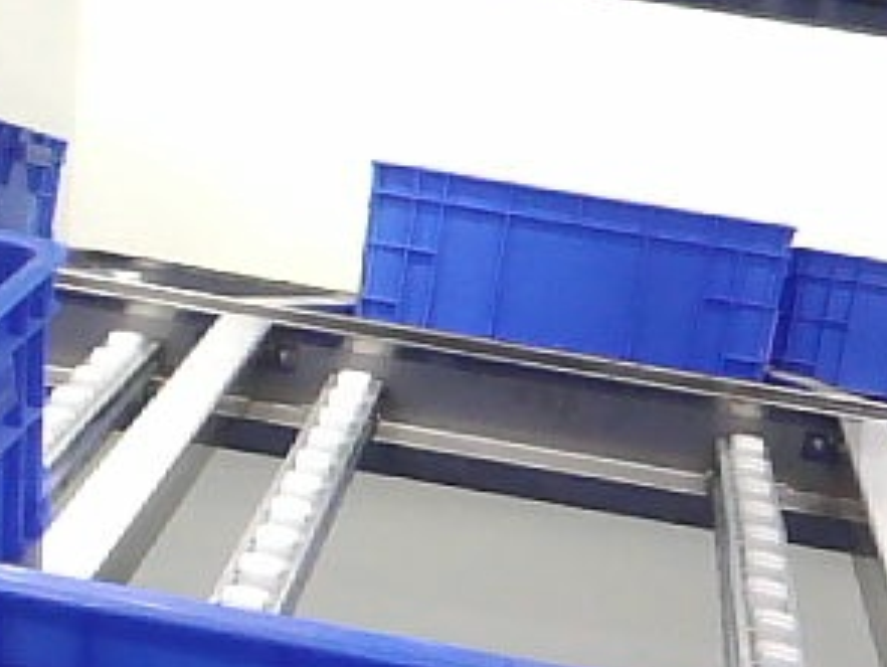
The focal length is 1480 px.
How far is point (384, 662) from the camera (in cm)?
47.2
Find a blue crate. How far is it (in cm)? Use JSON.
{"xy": [490, 258], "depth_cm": 153.4}
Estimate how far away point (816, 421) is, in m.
1.150
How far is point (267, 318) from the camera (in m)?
1.172
